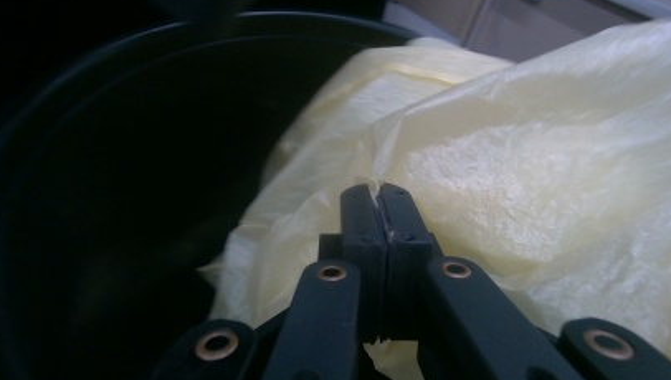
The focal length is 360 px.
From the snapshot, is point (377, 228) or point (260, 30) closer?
point (377, 228)

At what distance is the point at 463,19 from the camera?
149.3 centimetres

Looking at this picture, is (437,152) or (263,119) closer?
(437,152)

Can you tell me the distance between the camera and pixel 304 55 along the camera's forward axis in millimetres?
232

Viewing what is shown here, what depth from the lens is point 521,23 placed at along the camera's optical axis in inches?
52.76

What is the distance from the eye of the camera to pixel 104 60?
6.69 inches

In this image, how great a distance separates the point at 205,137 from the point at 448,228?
0.553 ft

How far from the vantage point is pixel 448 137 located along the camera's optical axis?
0.477ft

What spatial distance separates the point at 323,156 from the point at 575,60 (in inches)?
4.63

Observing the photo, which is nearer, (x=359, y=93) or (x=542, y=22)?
(x=359, y=93)

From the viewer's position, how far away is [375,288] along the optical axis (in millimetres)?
79

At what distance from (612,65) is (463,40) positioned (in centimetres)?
157.1

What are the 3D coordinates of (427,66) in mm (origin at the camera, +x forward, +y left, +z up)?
(191, -49, 66)

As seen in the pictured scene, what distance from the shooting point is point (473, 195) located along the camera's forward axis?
122mm

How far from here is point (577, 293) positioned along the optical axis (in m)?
0.097

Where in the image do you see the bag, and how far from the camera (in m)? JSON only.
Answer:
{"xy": [524, 172], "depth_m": 0.129}

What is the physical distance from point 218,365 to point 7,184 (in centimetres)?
13.4

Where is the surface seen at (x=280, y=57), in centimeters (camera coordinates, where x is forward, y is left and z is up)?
(22.7, 3.5, 8.4)
